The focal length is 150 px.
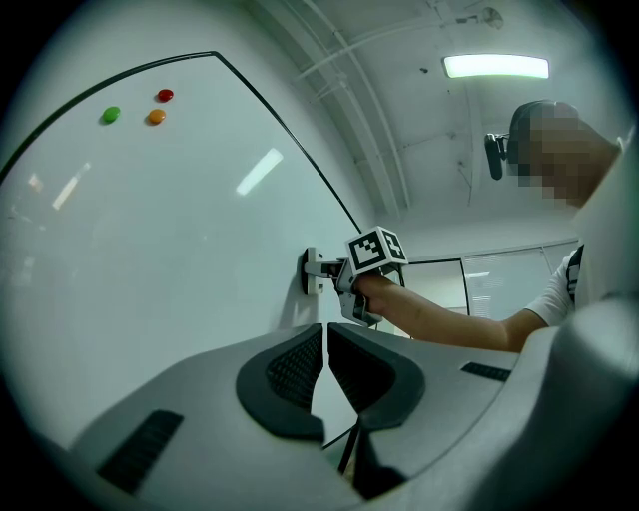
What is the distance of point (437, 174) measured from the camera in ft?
6.23

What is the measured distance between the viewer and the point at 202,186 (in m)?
0.19

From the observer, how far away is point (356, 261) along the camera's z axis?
0.24 metres

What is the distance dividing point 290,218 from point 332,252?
0.619 ft

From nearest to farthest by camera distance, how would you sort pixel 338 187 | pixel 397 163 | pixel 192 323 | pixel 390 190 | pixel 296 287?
pixel 192 323 → pixel 296 287 → pixel 338 187 → pixel 397 163 → pixel 390 190

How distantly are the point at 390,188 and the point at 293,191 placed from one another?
7.073ft

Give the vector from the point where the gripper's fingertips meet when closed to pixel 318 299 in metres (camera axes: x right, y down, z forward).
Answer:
(-0.018, 0.069, 0.276)

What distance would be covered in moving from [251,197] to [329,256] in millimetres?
278

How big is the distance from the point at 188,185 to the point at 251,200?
0.11m

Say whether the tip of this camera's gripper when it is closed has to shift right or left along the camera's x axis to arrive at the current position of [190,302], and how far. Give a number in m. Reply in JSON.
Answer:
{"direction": "left", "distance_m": 0.191}

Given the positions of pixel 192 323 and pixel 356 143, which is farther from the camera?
pixel 356 143

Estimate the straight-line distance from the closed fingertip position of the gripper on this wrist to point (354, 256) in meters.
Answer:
0.15

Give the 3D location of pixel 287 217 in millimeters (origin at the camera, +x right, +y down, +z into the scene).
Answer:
(-80, -84, 335)

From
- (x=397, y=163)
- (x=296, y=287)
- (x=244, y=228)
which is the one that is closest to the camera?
(x=244, y=228)

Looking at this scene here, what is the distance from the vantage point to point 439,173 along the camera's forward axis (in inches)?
73.61

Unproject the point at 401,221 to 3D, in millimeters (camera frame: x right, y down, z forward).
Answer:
(1391, -568, 2416)

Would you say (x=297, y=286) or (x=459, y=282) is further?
(x=459, y=282)

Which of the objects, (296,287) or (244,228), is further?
(296,287)

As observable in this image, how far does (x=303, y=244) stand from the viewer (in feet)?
1.21

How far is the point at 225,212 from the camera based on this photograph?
0.730 feet

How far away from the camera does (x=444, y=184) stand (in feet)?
6.51

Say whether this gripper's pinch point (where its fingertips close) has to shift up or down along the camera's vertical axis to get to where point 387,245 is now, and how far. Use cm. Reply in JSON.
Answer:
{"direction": "up", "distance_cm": 6.7}

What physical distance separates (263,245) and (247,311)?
4.94 inches

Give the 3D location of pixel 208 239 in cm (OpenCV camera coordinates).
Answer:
(-17.3, -2.2, 19.7)

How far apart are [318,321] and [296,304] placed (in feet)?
0.31

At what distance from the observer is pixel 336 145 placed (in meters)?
1.59

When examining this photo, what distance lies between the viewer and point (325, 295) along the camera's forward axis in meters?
0.42
